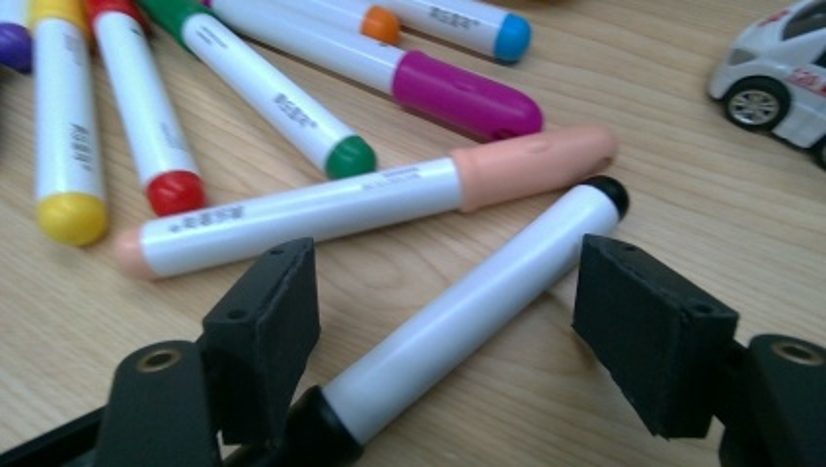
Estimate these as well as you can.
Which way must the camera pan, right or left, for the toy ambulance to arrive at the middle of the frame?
right
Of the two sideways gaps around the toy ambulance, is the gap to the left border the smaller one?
no
